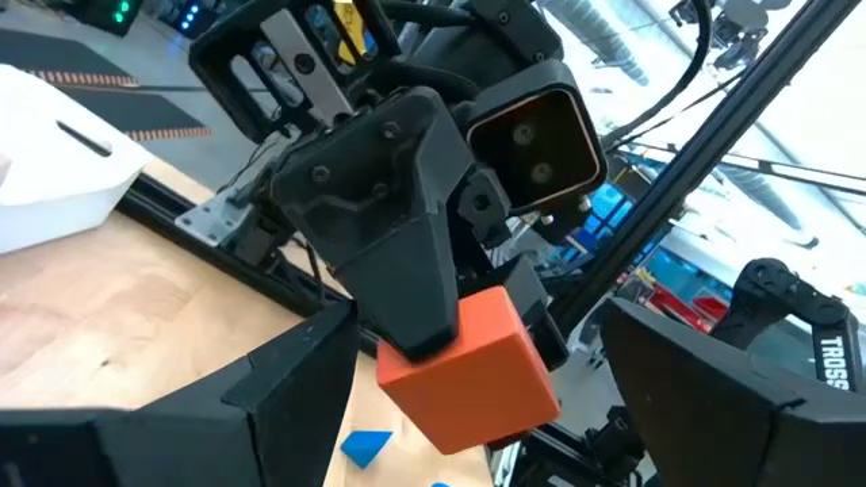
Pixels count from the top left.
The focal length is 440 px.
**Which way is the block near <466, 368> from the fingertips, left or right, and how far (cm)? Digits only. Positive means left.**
+0.4

